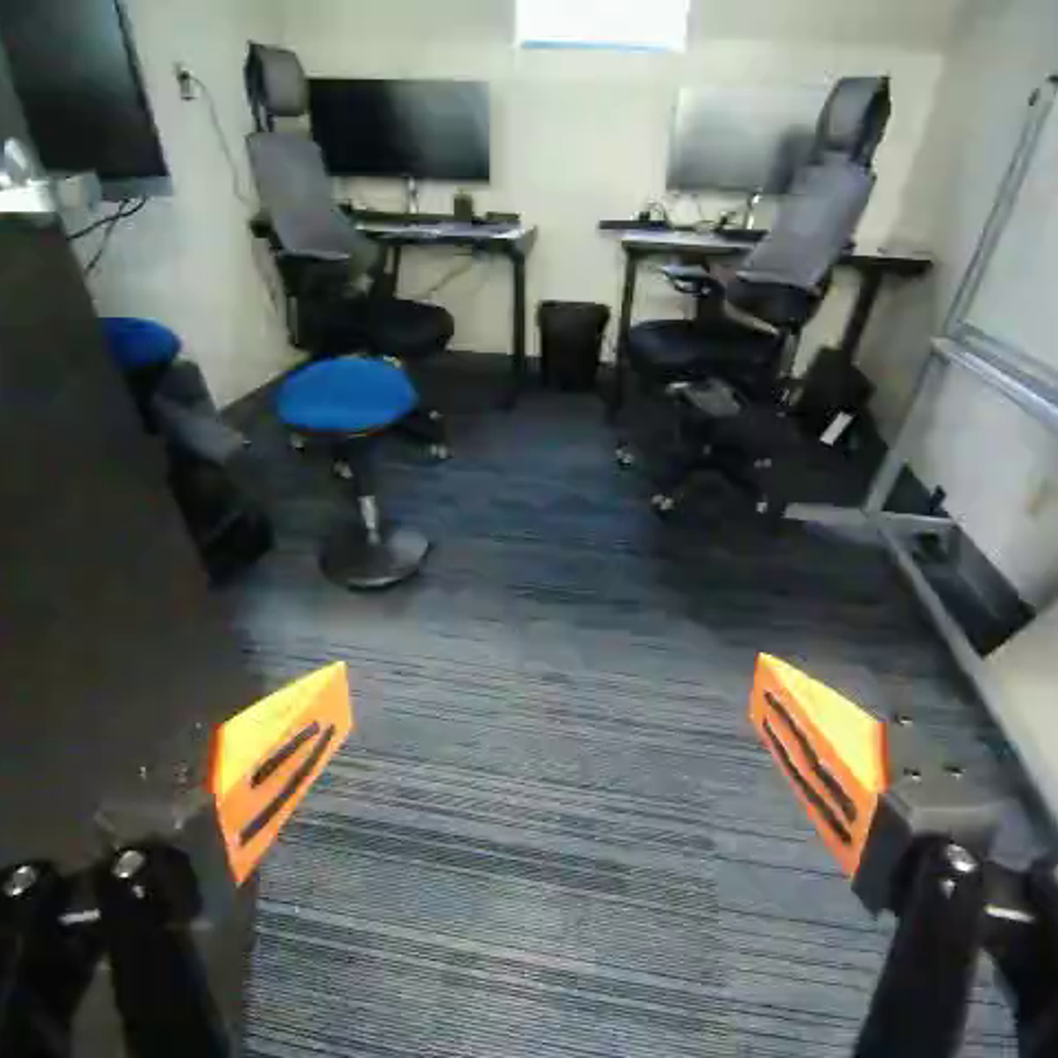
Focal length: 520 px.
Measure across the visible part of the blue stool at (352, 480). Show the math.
Actual size ≈ 59.7 cm
Opposite edges: (343, 357), (361, 588)
Size in pixels = √((361 − 343)² + (588 − 357)²) = 232 px
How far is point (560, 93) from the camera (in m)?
2.285
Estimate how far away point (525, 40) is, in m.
2.190
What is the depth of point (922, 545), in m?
1.799
